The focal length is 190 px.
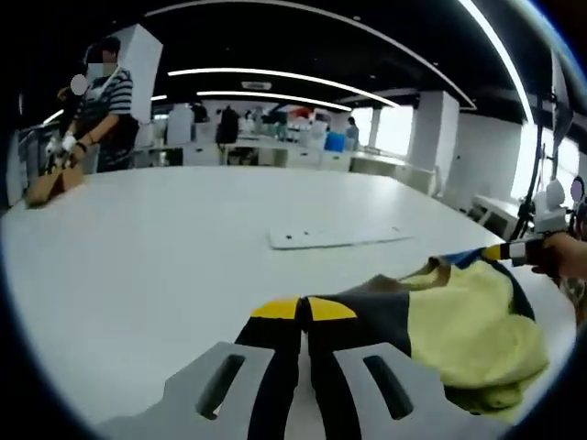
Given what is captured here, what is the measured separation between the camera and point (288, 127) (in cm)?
522.0

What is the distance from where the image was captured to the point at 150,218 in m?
0.290

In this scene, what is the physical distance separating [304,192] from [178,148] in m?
2.062

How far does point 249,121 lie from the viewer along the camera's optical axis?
5146 mm

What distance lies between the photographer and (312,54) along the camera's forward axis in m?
2.753

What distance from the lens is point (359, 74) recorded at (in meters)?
3.388

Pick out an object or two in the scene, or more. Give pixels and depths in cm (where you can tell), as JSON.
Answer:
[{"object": "garment", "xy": [468, 325]}, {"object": "white table", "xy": [165, 247], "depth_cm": 22.7}, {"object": "flat white template", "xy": [335, 237], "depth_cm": 31.4}]

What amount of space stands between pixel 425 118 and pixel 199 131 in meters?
4.061

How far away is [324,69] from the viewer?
3431mm

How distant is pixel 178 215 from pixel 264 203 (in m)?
0.184

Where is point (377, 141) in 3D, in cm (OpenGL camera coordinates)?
(226.0, 225.2, -518.0)

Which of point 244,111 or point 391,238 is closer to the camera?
point 391,238

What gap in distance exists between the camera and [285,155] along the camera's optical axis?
214.3 centimetres

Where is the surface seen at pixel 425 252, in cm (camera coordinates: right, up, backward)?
(22.4, -6.4, -29.7)

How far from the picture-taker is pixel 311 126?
83.37 inches

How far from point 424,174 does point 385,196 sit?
9.073ft

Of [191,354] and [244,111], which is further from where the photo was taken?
[244,111]

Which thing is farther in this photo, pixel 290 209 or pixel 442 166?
pixel 442 166
